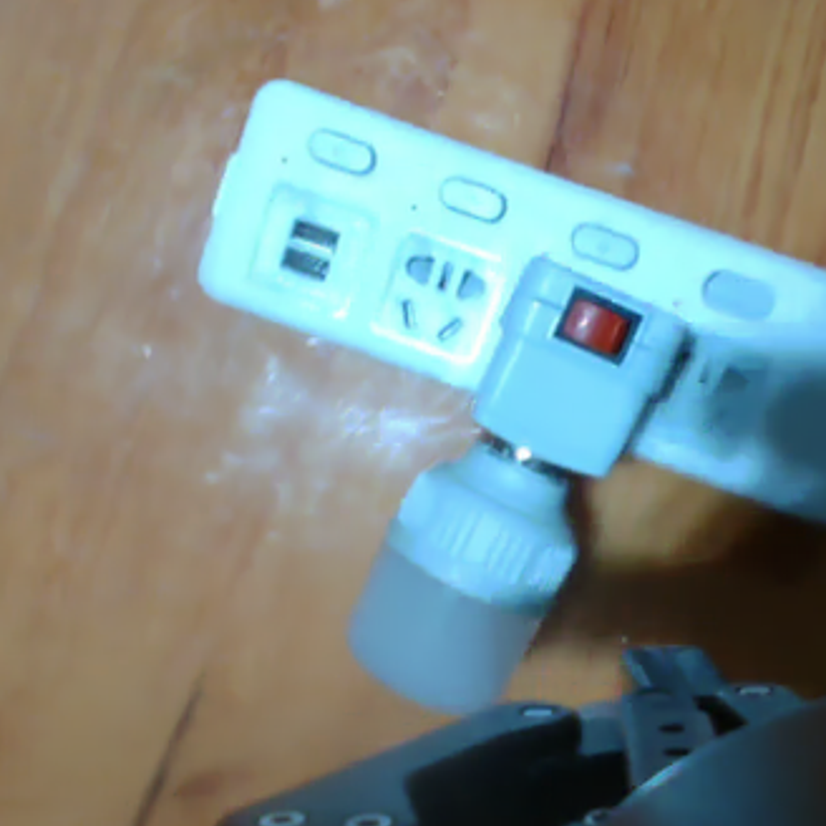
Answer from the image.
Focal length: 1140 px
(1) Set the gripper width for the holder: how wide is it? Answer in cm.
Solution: Around 4.1 cm.
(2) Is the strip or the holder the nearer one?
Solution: The holder.
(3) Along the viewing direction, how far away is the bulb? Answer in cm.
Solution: Around 28.4 cm.
